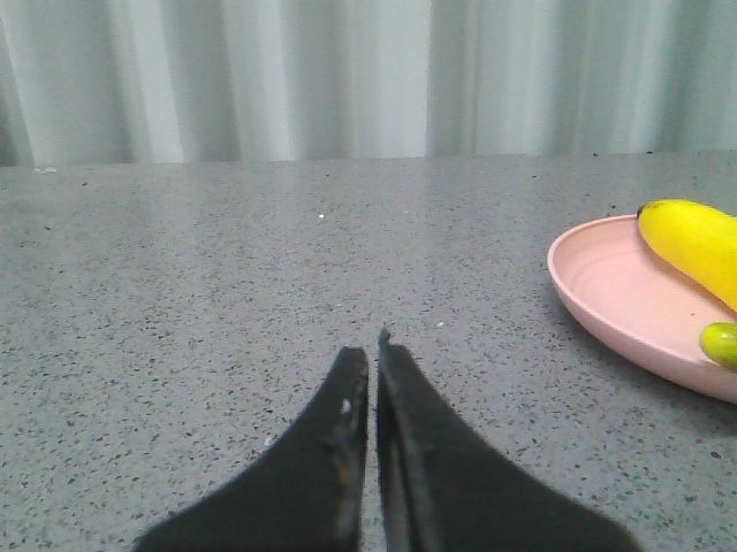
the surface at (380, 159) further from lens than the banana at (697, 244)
yes
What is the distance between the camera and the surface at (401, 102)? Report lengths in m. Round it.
Close to 0.66 m.
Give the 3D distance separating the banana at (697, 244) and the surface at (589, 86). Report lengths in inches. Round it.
The distance is about 16 in.
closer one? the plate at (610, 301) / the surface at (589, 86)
I'd say the plate at (610, 301).
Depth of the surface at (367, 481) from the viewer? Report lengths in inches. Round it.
Looks like 8 in.
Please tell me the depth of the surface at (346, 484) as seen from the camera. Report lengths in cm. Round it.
The camera is 6 cm from the surface at (346, 484).
